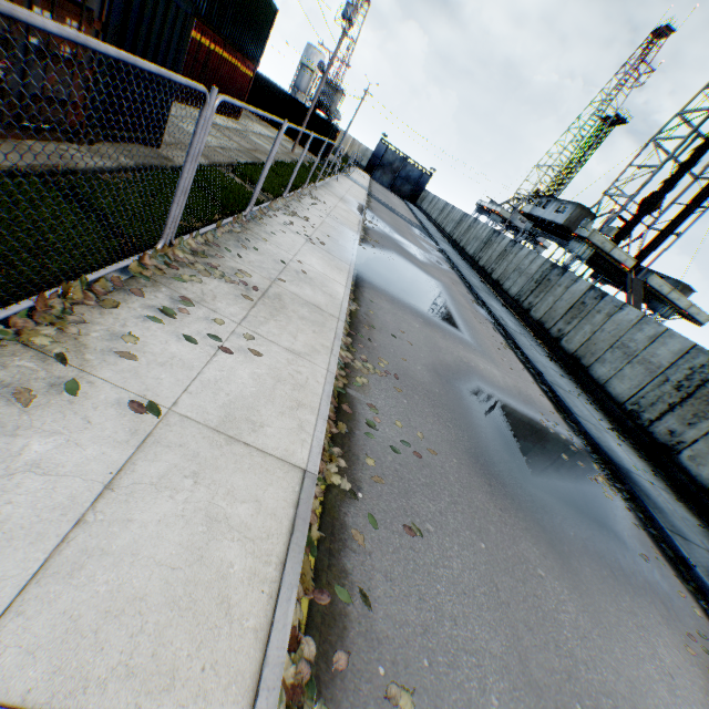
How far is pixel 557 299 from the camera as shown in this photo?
18.2 metres

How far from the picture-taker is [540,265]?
21203 millimetres

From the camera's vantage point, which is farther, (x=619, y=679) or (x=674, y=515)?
(x=674, y=515)

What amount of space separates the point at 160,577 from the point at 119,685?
1.61 ft

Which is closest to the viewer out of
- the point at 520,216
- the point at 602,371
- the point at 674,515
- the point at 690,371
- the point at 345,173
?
the point at 674,515

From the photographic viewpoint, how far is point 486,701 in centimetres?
281

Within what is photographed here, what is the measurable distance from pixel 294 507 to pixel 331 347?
9.69 feet

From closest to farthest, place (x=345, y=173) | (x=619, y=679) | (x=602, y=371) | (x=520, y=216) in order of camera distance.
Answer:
1. (x=619, y=679)
2. (x=602, y=371)
3. (x=345, y=173)
4. (x=520, y=216)

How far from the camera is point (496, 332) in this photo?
14805 mm

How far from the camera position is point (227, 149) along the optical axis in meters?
13.5

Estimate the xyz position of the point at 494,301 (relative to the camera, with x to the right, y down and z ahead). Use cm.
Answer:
(815, -306, 2062)

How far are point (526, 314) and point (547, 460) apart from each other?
14714 millimetres

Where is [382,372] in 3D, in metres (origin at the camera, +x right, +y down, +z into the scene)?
(0.50, 0.33, 6.32)

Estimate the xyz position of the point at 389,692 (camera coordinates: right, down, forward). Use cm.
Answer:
(25, 238, 250)

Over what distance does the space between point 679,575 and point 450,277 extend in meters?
16.1

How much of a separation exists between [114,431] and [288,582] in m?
1.71

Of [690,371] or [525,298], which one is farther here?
[525,298]

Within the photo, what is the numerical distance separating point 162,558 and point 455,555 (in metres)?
2.97

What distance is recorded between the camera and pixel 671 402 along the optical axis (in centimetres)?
1104

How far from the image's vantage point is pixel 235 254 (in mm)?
6383

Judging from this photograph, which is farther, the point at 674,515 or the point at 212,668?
the point at 674,515

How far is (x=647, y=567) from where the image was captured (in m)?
5.95

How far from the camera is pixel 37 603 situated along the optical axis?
179cm
